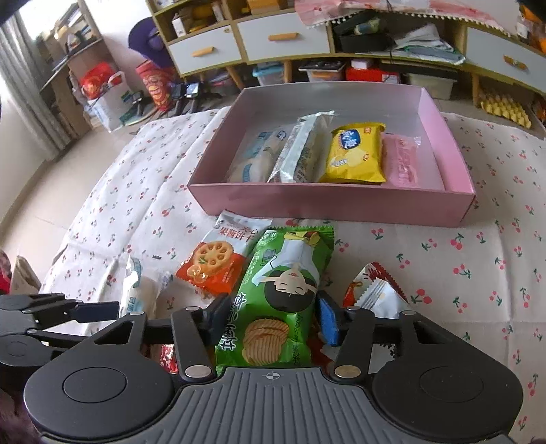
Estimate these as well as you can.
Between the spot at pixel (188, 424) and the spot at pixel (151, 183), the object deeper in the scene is the spot at pixel (151, 183).
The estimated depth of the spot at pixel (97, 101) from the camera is 119.5 cm.
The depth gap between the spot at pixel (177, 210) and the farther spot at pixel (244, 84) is 82.6 cm.
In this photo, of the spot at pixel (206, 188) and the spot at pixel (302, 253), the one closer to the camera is the spot at pixel (302, 253).
